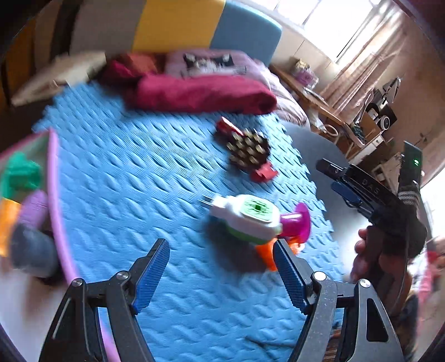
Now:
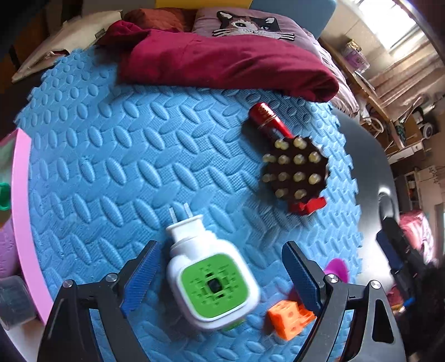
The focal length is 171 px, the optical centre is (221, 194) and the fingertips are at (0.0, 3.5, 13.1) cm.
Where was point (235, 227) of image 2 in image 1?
[217, 188]
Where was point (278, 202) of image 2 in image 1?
[243, 174]
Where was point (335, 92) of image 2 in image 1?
[275, 105]
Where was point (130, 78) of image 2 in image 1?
[136, 105]
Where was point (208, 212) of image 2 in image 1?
[199, 180]
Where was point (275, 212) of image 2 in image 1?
[242, 181]
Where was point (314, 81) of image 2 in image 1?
[258, 99]
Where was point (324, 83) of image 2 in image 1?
[265, 99]
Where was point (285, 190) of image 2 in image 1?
[244, 161]
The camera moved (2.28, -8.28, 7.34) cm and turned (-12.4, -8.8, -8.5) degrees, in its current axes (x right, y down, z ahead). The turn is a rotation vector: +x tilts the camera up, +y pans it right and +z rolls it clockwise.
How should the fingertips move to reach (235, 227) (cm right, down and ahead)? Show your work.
Match in image 1: (217, 188)
Lens distortion: small
Without the rotation = (217, 188) rotated by (12.4, 8.8, 8.5) degrees = (248, 151)
Parallax in y = 151 - 227 = -76 px
Pixels from centre = 151 - 194 = -43 px
Depth = (focal length * move down - pixels from centre * move ahead) / parallax = (171 * (-8.28) - (-43) * 7.34) / (-76) = (-1415.88 - (-315.62)) / (-76) = -1100.26 / (-76) = 14.5 cm
Right of the camera = (x - centre x) * depth / focal length = (235 - 221) * 14.5 / 171 = 1.2 cm
Down from the camera = (y - centre y) * depth / focal length = (227 - 194) * 14.5 / 171 = 2.8 cm
From the fingertips = (right, down, depth) - fingertips = (1.2, 2.8, 14.5) - (0.0, 3.5, 13.1) = (1.2, -0.7, 1.4) cm
Between the fingers? no
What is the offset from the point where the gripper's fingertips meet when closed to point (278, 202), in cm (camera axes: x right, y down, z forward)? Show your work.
Match in image 1: (243, 174)
Lens distortion: small
Without the rotation = (243, 174) rotated by (12.4, 8.8, 8.5) degrees = (278, 139)
Parallax in y = 139 - 202 = -63 px
Pixels from centre = 139 - 194 = -55 px
Depth = (focal length * move down - pixels from centre * move ahead) / parallax = (171 * (-8.28) - (-55) * 7.34) / (-63) = (-1415.88 - (-403.7)) / (-63) = -1012.18 / (-63) = 16.1 cm
Right of the camera ~ 5.7 cm
Down from the camera ~ 0.8 cm
From the fingertips = (right, down, depth) - fingertips = (5.7, 0.8, 16.1) - (0.0, 3.5, 13.1) = (5.7, -2.7, 3.0) cm
Between the fingers? no
